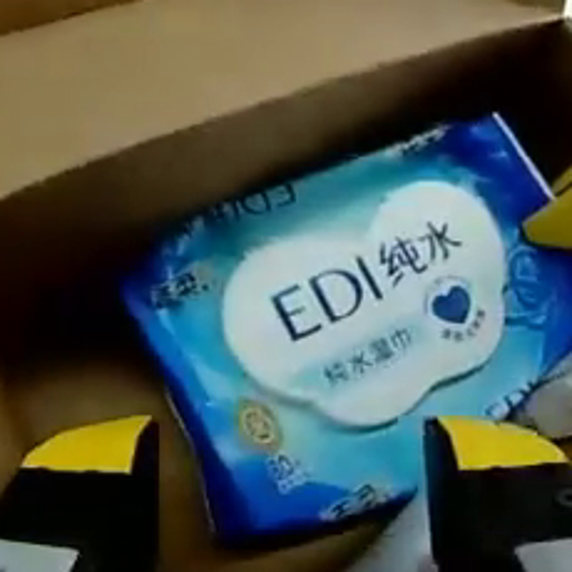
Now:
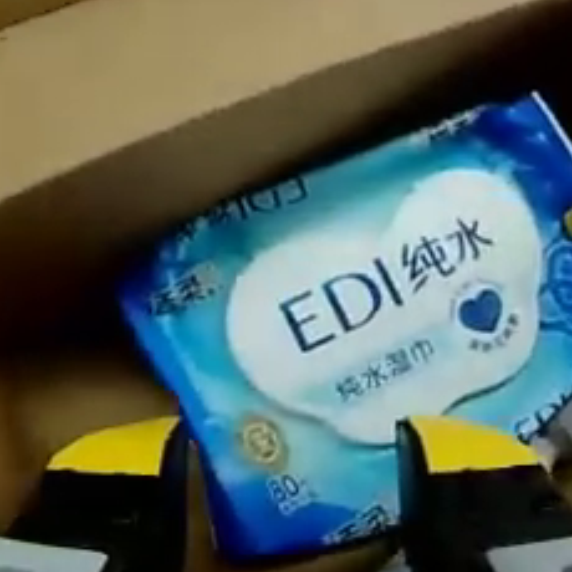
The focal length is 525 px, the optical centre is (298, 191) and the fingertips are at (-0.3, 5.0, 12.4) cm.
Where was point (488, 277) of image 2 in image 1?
[457, 275]
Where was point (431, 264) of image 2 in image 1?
[406, 263]
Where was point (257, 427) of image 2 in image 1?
[252, 411]
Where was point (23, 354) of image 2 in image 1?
[28, 340]
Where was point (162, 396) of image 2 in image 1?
[160, 383]
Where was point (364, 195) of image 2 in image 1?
[344, 201]
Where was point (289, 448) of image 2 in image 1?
[283, 431]
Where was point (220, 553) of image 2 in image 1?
[216, 532]
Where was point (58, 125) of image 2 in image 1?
[63, 126]
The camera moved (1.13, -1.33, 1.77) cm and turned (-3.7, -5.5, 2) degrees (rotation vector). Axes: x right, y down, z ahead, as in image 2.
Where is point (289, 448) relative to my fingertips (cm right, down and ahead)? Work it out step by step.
Match in image 1: (283, 431)
Lens distortion: too large to triangulate
Depth ~ 13.5 cm
Right of the camera ~ -0.2 cm
Down from the camera ~ 7.2 cm
From the fingertips = (right, down, depth) - fingertips = (-0.2, 7.2, 13.5) - (-0.3, 5.0, 12.4) = (0.1, 2.2, 1.1) cm
If I closed now, would that point be between the fingertips? no
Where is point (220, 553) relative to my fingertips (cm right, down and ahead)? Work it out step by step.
Match in image 1: (216, 532)
Lens distortion: too large to triangulate
Depth ~ 13.6 cm
Right of the camera ~ -2.5 cm
Down from the camera ~ 11.4 cm
From the fingertips = (right, down, depth) - fingertips = (-2.5, 11.4, 13.6) - (-0.3, 5.0, 12.4) = (-2.2, 6.4, 1.2) cm
If I closed now, would that point be between the fingertips? no
